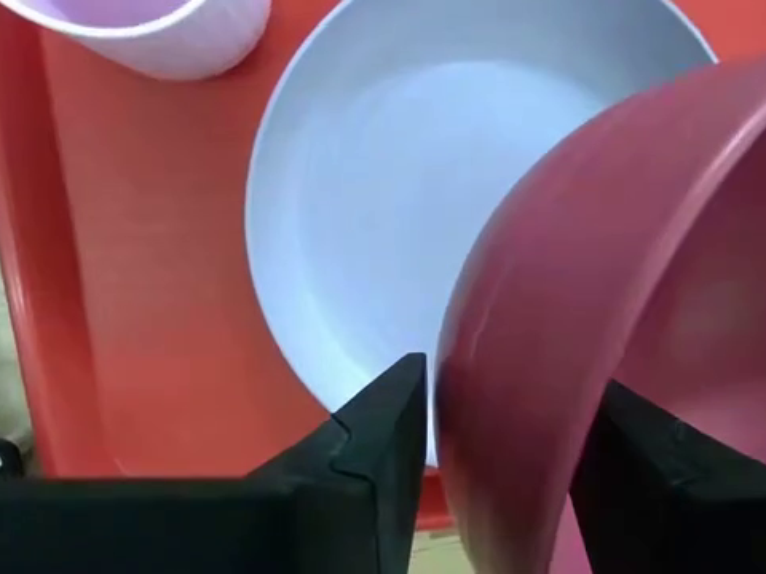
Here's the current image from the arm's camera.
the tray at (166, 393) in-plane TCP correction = 156 millimeters left, then 85 millimeters down
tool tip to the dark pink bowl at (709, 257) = 72 millimeters
